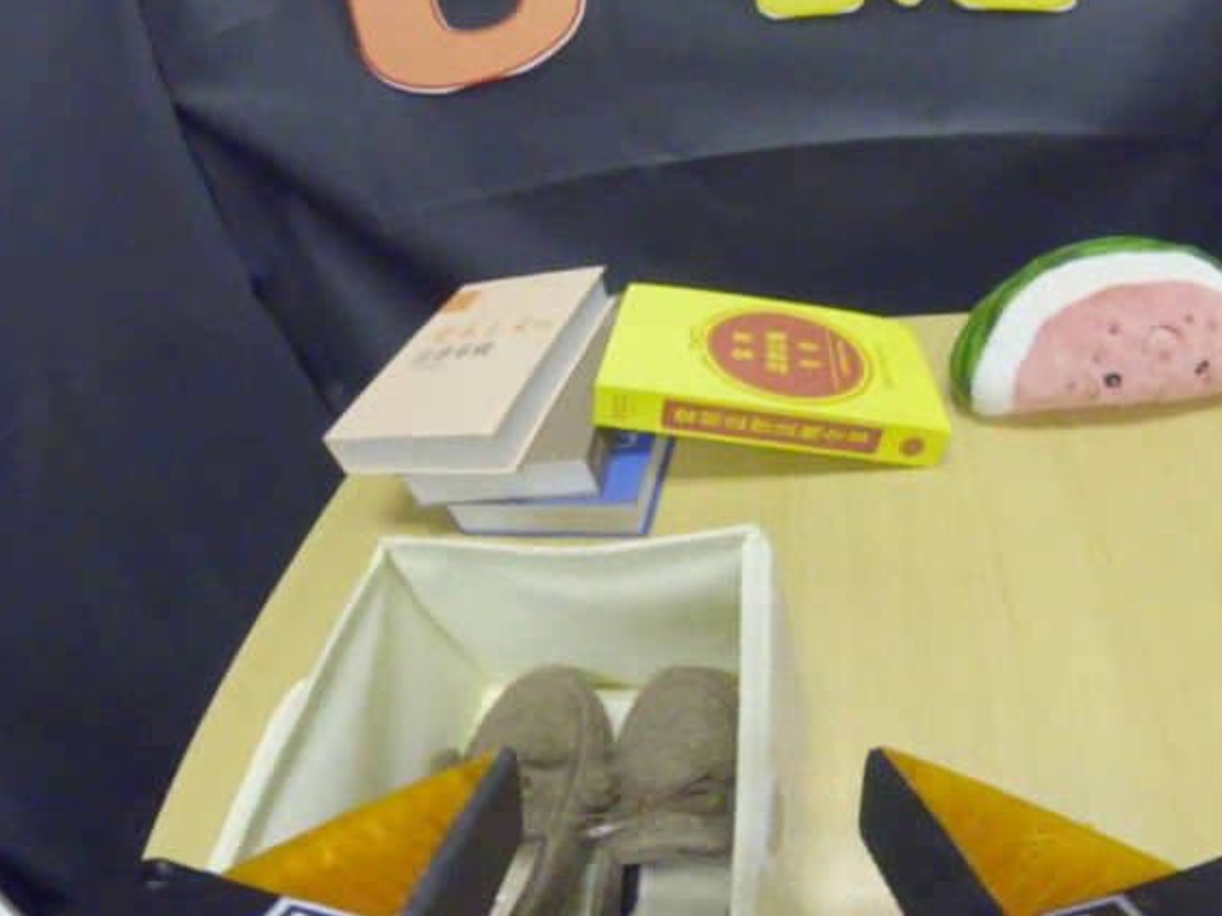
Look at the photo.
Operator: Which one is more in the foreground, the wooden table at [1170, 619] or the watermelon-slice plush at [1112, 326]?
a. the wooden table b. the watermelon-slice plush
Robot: a
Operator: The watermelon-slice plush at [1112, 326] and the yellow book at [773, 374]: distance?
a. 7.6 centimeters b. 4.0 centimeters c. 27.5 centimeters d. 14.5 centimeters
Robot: c
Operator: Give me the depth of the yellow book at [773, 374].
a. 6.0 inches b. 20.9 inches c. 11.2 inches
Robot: b
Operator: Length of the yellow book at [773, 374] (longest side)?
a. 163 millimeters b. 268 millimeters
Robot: b
